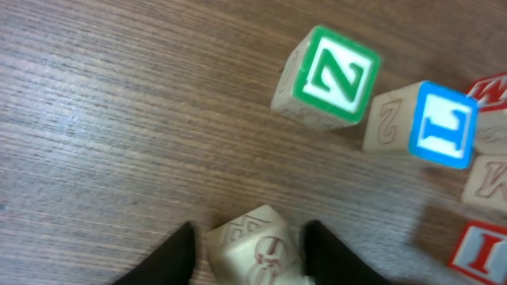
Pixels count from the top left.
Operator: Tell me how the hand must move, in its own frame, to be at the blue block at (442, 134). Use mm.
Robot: Right by 78 mm, up by 29 mm and forward by 25 mm
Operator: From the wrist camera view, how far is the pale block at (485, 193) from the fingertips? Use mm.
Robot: ~124 mm
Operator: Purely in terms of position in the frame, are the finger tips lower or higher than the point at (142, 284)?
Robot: Higher
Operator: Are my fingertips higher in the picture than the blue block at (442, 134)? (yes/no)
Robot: No
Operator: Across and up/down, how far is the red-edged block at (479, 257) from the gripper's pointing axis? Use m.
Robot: Right by 0.111 m and down by 0.033 m
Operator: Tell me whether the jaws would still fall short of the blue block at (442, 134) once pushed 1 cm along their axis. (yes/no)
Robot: Yes
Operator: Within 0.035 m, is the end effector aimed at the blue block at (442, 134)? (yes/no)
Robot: No
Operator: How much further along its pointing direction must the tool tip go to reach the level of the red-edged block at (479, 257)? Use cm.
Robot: ~1.7 cm
